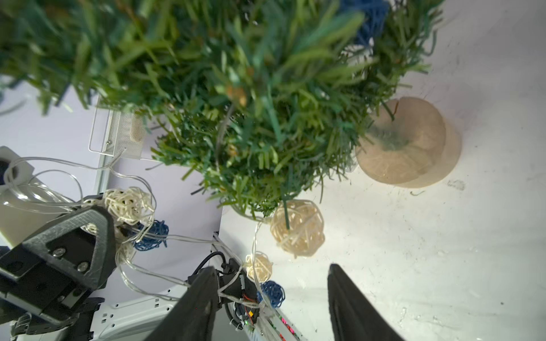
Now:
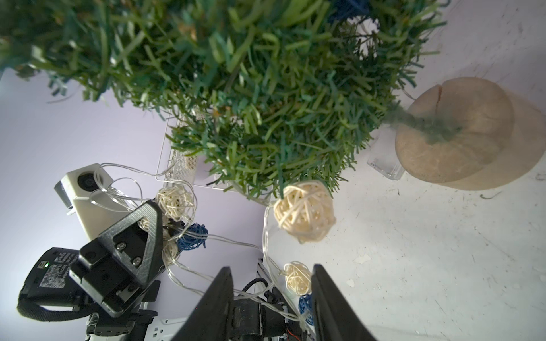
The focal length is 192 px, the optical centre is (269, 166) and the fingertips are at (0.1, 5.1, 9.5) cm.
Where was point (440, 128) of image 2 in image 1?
[394, 139]
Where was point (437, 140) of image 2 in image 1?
[389, 148]
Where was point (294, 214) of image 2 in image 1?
[295, 237]
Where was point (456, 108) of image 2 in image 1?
[407, 124]
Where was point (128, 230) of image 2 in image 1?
[67, 235]
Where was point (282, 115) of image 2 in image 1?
[294, 151]
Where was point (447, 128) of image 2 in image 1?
[399, 140]
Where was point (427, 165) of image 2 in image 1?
[379, 168]
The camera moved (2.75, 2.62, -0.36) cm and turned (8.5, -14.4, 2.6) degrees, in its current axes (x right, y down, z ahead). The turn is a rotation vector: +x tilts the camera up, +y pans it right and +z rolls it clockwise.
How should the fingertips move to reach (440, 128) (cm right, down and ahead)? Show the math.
In image 1: (394, 139)
Lens distortion: small
Without the rotation = (394, 139) rotated by (-8.5, 14.4, -2.6) degrees = (474, 157)
Disparity in x = 474 - 440 = 34 px
Pixels from centre = 474 - 269 = 205 px
Depth = (focal length × move right - pixels from centre × move ahead) / disparity = (192 × 2.75 - 205 × (-0.36)) / 34 = (528 - (-73.8)) / 34 = 601.8 / 34 = 17.7 cm
Right of the camera ≈ 15.8 cm
Down from the camera ≈ -3.3 cm
From the fingertips = (right, down, depth) - fingertips = (15.8, -3.3, 17.7) - (0.1, 5.1, 9.5) = (15.7, -8.4, 8.2) cm
Between the fingers? no
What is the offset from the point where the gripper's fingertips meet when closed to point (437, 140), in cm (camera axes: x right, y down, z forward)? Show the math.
In image 1: (389, 148)
Lens distortion: small
Without the rotation = (389, 148) rotated by (-8.5, 14.4, -2.6) degrees = (469, 168)
Disparity in x = 469 - 437 = 32 px
Pixels from centre = 469 - 269 = 200 px
Depth = (focal length × move right - pixels from centre × move ahead) / disparity = (192 × 2.75 - 200 × (-0.36)) / 32 = (528 - (-72)) / 32 = 600 / 32 = 18.8 cm
Right of the camera ≈ 16.5 cm
Down from the camera ≈ -2.3 cm
From the fingertips = (right, down, depth) - fingertips = (16.5, -2.3, 18.8) - (0.1, 5.1, 9.5) = (16.4, -7.4, 9.3) cm
Between the fingers? no
